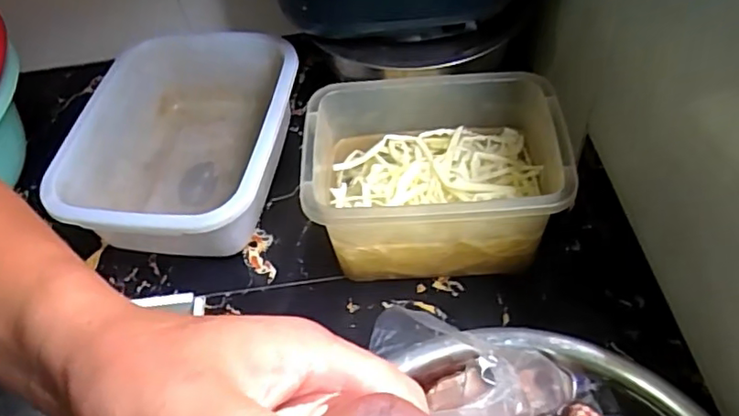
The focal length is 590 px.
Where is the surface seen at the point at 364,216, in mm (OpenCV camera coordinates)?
(-4, 8, 527)

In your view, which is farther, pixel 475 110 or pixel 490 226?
pixel 475 110

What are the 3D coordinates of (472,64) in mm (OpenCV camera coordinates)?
(106, -147, 608)

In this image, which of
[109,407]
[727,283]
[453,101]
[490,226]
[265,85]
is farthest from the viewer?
[265,85]

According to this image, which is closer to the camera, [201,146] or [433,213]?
[433,213]

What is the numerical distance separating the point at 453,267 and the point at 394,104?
18.1cm

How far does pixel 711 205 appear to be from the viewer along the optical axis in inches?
19.01

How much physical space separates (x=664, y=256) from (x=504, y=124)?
0.678 ft

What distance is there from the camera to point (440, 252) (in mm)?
590

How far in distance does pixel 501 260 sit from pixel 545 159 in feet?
0.362

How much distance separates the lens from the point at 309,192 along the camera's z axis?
1.804ft

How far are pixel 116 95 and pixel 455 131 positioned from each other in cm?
45.5

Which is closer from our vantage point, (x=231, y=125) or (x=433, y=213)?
(x=433, y=213)

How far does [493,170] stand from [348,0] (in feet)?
0.733

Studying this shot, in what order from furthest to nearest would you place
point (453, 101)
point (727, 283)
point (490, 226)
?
point (453, 101) → point (490, 226) → point (727, 283)

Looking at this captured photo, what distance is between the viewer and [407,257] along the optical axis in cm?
60.3

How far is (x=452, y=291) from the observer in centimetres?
63.5

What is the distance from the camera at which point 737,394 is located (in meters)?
0.436

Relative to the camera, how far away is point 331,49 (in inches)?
25.48

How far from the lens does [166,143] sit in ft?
2.598

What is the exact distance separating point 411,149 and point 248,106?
25.0 centimetres

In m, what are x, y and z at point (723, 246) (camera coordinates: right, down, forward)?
(0.283, 0.030, 0.474)

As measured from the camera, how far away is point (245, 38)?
72.6 cm
